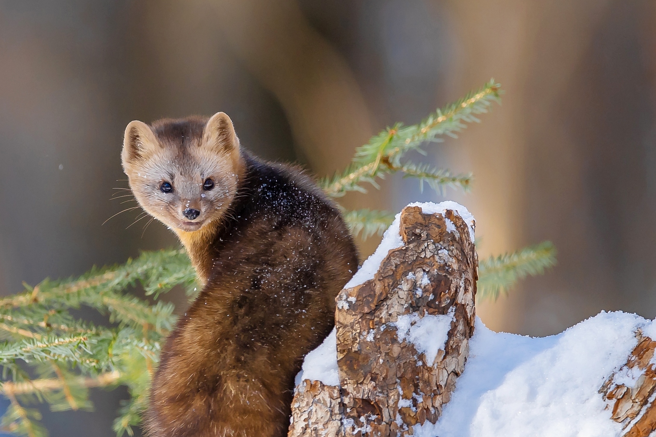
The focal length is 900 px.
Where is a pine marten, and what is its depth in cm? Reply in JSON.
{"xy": [231, 316], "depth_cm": 68.0}
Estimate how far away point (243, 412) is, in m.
0.65
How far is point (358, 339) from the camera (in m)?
0.59
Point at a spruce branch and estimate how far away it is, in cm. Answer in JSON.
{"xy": [408, 141], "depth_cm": 87.4}
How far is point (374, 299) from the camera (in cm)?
59.1
